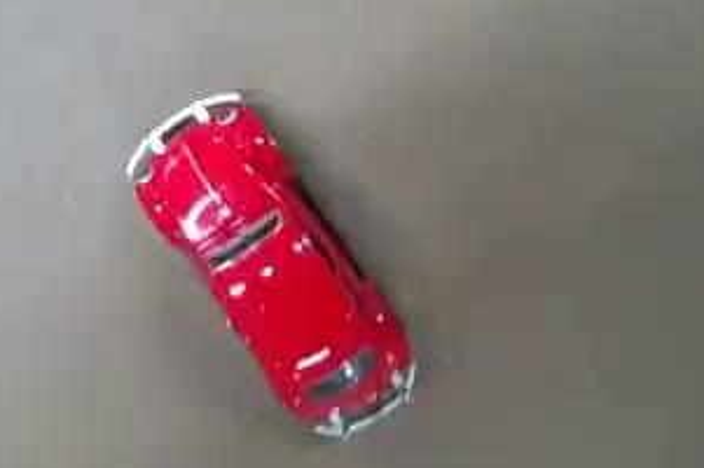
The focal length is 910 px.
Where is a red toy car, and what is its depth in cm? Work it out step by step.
Position in the image: (218, 188)
Opposite edges: (169, 117), (376, 417)
Size in the image = √((376 − 169)² + (417 − 117)²) = 364 px
True size ≈ 11.6 cm
Depth = focal length × true size / size in the image = 910 × 11.6 / 364 = 29.0 cm
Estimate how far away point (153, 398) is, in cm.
30.9
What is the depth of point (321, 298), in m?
0.271
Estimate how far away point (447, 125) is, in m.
0.291
